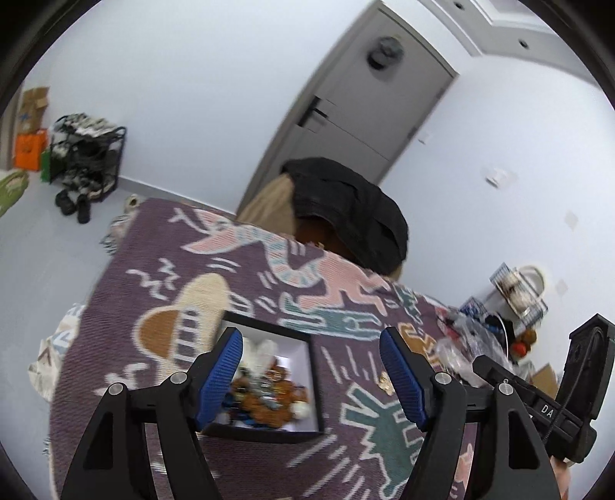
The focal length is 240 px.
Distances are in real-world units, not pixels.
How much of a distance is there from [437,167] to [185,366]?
62.78 inches

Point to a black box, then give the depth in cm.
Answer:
(265, 435), 15.8 cm

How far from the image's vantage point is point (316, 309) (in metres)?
0.388

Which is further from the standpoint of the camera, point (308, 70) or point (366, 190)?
point (308, 70)

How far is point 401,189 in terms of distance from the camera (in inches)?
59.82

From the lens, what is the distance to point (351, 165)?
1616 millimetres

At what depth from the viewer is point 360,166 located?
163.0cm

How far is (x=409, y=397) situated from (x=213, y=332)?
9.36 inches

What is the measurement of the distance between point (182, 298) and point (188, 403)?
0.231 m

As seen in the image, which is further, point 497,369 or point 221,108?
point 221,108

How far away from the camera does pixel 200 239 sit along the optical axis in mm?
352

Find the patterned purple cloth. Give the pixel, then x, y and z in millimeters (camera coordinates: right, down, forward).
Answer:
[162,269], at (-196, 3, 270)

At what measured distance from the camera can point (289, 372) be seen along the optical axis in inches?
10.36

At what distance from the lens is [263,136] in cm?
135.8

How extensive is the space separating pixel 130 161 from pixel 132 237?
5.049 ft

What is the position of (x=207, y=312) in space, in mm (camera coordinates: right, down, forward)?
(-126, 56, 270)

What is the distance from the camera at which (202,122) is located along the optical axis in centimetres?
119.1

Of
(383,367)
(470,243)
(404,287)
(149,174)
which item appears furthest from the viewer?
(149,174)

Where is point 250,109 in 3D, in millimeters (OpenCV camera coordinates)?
(-369, -991, 1213)
